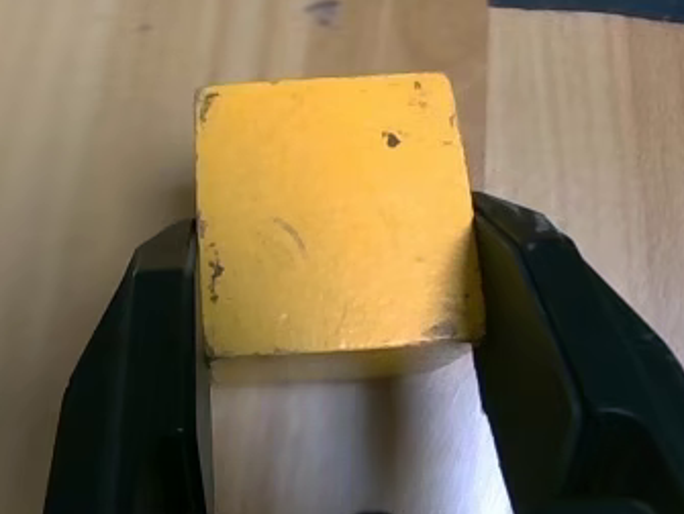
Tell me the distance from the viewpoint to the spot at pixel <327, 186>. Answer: About 119 mm
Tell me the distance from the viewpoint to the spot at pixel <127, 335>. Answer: About 94 mm
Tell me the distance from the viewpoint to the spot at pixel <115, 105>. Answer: About 168 mm
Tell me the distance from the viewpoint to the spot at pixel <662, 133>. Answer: About 181 mm
